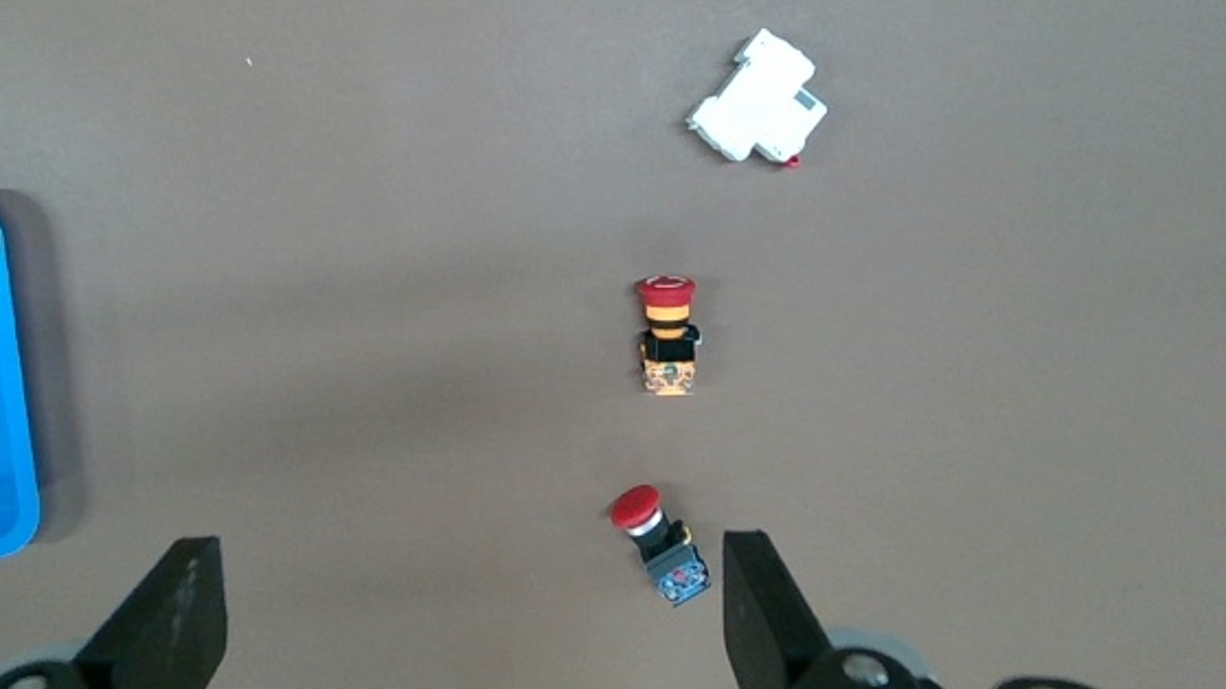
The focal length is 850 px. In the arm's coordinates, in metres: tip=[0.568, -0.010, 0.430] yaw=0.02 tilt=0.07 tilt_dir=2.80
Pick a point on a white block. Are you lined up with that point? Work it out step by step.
White block: pixel (764, 102)
Where the gripper would land: (549, 269)
Offset right in the image ≈ 0.138 m
Offset up in the image ≈ 0.112 m
Image right, in the arm's axes = (cos(yaw), sin(yaw)) = (cos(0.02), sin(0.02)) = (1.000, 0.020)
Image up, in the arm's axes = (-sin(yaw), cos(yaw)) = (-0.020, 1.000)
Move = offset right · image right + offset up · image up = 0.138 · (1.000, 0.020) + 0.112 · (-0.020, 1.000) = (0.136, 0.115) m
Target = tip + move = (0.568, -0.010) + (0.136, 0.115) = (0.704, 0.105) m
Length of the move = √(0.136² + 0.115²) = 0.178 m
Lined up (within 0.02 m)? 0.178 ≥ 0.02, so no
